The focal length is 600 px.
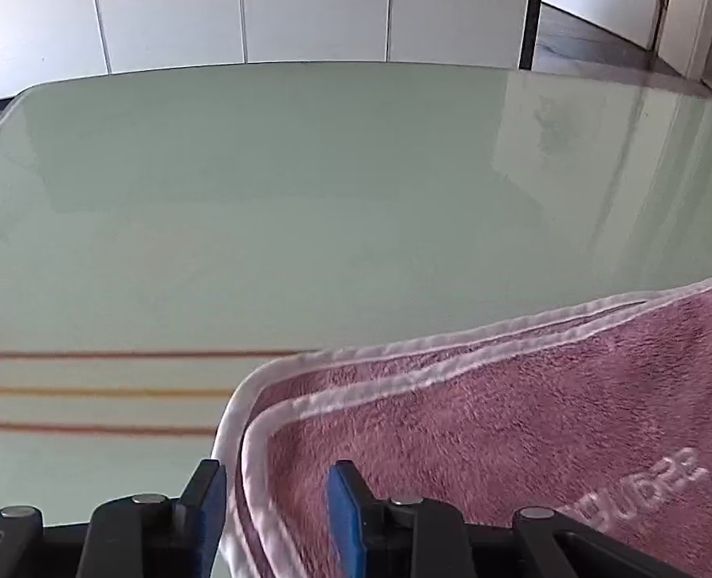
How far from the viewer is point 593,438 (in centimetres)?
20.9

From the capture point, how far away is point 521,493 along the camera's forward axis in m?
0.191

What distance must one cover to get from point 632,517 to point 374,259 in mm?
168

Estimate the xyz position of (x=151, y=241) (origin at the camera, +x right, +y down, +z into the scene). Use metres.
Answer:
(-0.104, -0.025, 0.296)

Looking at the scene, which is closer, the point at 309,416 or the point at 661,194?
the point at 309,416

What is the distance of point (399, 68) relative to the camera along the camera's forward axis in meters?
0.477

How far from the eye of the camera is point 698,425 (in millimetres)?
215

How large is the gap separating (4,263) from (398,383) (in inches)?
8.42

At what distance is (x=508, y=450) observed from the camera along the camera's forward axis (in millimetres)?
204

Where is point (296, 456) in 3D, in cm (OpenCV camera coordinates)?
(-1.9, 5.7, 19.8)

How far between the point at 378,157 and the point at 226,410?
210 millimetres

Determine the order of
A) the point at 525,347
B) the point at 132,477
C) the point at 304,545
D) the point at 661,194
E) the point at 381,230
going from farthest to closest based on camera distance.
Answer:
the point at 661,194
the point at 381,230
the point at 525,347
the point at 132,477
the point at 304,545

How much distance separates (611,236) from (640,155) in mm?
122

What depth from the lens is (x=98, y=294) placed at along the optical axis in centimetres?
26.5

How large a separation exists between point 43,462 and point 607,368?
22.6cm

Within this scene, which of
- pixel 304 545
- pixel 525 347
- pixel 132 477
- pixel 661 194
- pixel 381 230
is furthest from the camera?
pixel 661 194

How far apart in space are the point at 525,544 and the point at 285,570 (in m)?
0.105

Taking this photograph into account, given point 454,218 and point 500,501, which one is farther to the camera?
point 454,218

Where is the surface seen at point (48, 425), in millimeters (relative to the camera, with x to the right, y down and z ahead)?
(-120, 53, 210)

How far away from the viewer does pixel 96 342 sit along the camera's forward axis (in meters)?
0.244

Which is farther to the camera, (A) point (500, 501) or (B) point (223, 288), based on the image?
(B) point (223, 288)

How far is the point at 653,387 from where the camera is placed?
0.229 meters

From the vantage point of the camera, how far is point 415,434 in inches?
8.16
